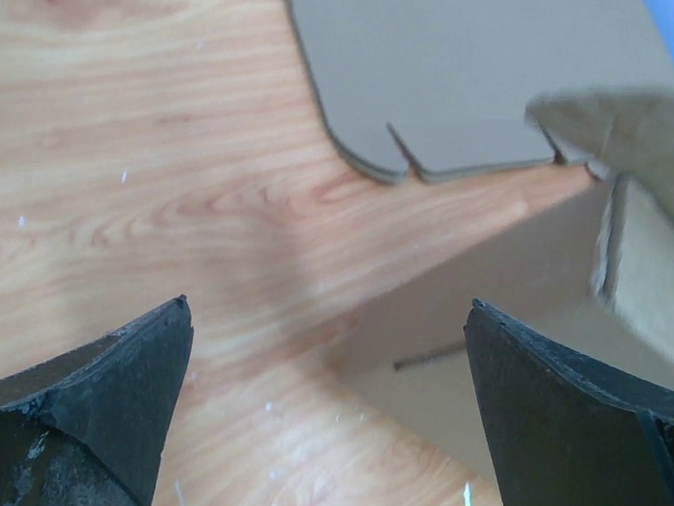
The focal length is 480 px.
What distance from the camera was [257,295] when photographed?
0.320 m

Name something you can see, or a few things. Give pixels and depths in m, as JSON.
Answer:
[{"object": "box", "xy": [653, 262], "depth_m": 0.167}]

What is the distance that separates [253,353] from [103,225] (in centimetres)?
12.2

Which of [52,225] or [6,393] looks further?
[52,225]

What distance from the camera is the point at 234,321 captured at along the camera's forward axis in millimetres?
309

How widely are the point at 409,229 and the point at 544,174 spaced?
0.607 feet

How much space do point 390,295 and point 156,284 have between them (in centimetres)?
14.7

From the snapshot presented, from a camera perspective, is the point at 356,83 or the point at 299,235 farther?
the point at 356,83

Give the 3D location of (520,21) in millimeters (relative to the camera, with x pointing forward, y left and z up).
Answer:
(537, -206, 260)

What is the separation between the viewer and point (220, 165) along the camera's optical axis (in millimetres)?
339

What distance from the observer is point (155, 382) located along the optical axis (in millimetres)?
117

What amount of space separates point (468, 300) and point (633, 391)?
14.0cm

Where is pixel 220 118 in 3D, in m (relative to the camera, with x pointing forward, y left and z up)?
(0.350, 0.086, 0.099)

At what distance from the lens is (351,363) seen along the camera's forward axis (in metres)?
0.307

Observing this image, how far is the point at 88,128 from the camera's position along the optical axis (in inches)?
12.14

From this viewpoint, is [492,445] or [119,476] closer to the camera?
[119,476]

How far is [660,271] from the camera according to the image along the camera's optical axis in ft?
0.547

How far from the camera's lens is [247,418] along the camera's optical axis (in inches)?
11.56
